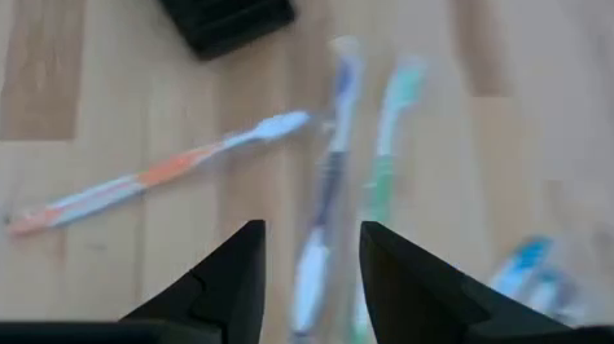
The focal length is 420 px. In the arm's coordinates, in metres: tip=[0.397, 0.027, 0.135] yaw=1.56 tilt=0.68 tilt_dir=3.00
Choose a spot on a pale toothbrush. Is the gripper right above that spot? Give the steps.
Pale toothbrush: at (400, 97)
Where the gripper would land: (266, 271)
Gap right in the picture ≈ 0.090 m
Gap up in the picture ≈ 0.114 m
Picture right, in the arm's axes = (cos(yaw), sin(yaw)) = (cos(1.56), sin(1.56)) = (0.011, 1.000)
Picture up, in the arm's axes = (-sin(yaw), cos(yaw)) = (-1.000, 0.011)
Move = gap right × picture right + gap up × picture up = 0.090 × (0.011, 1.000) + 0.114 × (-1.000, 0.011) = (-0.113, 0.091) m
New position = tip + move = (0.397, 0.027) + (-0.113, 0.091) = (0.284, 0.118) m
Length of the move = √((-0.113)² + 0.091²) = 0.145 m
Lined up (within 0.02 m)? 0.145 ≥ 0.02, so no
